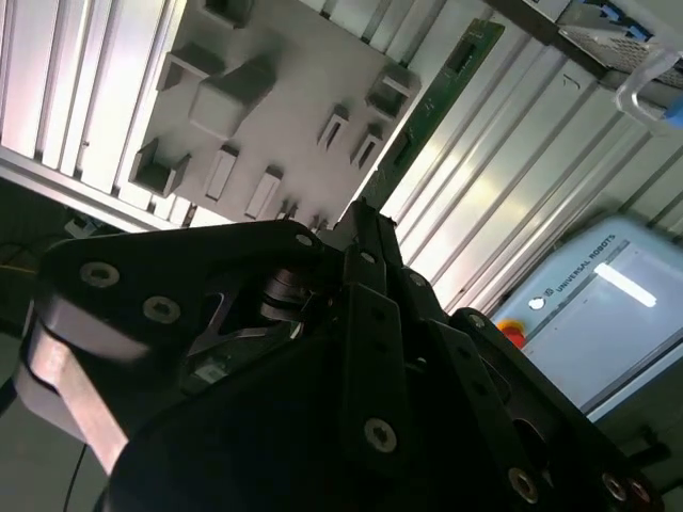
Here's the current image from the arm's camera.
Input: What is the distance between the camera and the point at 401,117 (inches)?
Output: 15.4 inches.
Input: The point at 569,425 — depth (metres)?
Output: 0.094 metres.
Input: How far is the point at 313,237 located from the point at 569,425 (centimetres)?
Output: 7.8 centimetres.
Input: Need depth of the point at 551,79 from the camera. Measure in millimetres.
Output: 377 millimetres.
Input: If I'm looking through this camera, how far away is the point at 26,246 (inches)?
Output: 57.5 inches.
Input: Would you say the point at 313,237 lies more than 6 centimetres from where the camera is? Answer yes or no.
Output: Yes.
